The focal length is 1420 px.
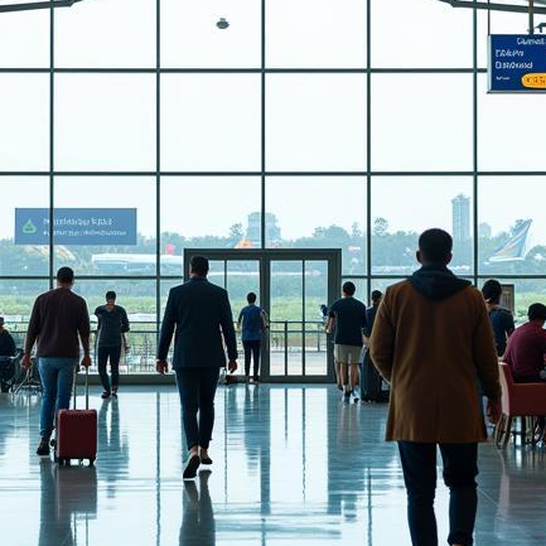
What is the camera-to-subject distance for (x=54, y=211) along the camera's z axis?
23.4m

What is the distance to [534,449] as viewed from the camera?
1255 centimetres

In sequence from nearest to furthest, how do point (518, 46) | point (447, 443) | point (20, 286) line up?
point (447, 443) < point (518, 46) < point (20, 286)

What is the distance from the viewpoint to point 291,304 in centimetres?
2403

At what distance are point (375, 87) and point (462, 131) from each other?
1.61 meters

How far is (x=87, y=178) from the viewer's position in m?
23.4

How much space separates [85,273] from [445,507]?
15073 millimetres

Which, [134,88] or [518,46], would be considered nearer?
[518,46]

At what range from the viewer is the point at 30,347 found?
11.3 meters

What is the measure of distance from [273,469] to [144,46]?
1365cm

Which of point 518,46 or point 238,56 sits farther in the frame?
point 238,56

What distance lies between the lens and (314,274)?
78.2 feet

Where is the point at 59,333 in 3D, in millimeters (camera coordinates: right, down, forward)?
(-1686, 478, 11219)

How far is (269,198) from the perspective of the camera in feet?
77.7

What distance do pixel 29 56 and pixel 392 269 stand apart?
694cm

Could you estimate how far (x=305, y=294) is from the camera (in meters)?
24.0

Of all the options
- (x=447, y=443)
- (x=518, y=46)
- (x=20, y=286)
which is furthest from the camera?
(x=20, y=286)

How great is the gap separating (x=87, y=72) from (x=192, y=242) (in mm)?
3293

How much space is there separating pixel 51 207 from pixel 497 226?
24.2 ft

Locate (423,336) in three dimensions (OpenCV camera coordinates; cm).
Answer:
(65, 27, 620)

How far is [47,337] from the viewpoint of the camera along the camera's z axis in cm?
1127

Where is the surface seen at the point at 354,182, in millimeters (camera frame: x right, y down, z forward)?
(1360, -1509, 23558)

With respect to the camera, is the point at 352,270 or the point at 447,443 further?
the point at 352,270
